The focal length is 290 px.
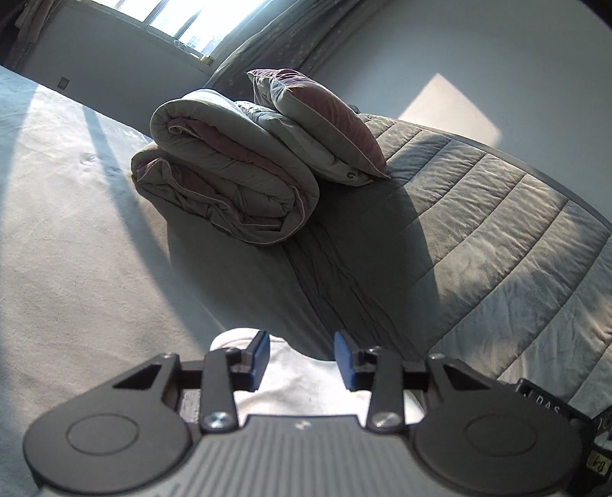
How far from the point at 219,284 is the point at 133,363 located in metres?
0.261

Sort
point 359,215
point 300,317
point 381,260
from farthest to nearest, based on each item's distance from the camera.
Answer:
1. point 359,215
2. point 381,260
3. point 300,317

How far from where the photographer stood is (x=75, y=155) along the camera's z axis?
477 mm

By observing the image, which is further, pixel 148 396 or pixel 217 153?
pixel 217 153

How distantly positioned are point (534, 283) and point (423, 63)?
1.245 m

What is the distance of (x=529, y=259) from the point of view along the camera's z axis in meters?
0.459

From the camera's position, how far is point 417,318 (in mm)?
554

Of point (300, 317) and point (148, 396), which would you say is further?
point (300, 317)

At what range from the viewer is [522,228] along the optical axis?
0.495 metres

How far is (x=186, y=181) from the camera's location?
64.8 centimetres

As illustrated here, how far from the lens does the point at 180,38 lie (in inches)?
59.86

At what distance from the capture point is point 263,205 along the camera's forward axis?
29.30 inches

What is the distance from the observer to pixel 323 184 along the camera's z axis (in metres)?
0.921

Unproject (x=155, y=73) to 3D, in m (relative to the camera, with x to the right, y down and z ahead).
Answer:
(-1.068, -1.419, 1.515)

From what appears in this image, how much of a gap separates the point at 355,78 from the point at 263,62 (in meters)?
0.717

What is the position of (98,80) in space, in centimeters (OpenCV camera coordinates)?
(-148.2, -137.1, 133.3)

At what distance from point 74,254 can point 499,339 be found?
27.76 inches

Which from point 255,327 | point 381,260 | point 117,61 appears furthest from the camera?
point 117,61

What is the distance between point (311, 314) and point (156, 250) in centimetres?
35.4

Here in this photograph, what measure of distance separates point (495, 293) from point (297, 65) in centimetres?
212.9

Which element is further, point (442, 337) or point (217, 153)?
point (217, 153)

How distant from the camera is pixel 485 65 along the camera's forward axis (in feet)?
2.572

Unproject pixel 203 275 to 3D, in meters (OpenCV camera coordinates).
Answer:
(-0.178, 0.012, 0.499)
